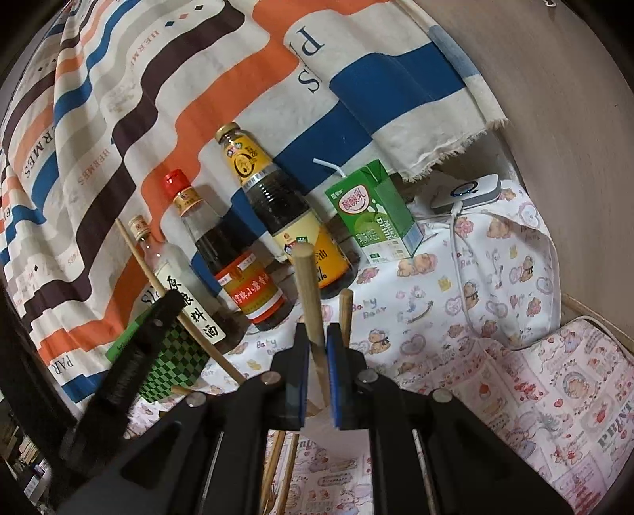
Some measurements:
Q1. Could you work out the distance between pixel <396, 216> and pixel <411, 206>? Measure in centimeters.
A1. As the crow flies, pixel <396, 216> to pixel <411, 206> is 10 cm.

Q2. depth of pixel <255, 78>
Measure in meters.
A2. Pixel <255, 78> appears at a camera distance of 0.24 m.

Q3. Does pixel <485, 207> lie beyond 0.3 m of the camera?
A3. No.

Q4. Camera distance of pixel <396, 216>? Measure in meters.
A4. In this image, the depth of pixel <396, 216> is roughly 0.24 m.

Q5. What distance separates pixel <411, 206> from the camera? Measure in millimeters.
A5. The z-distance from the camera to pixel <411, 206> is 314 mm.

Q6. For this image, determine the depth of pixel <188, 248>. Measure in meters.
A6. The z-distance from the camera to pixel <188, 248> is 0.32 m.

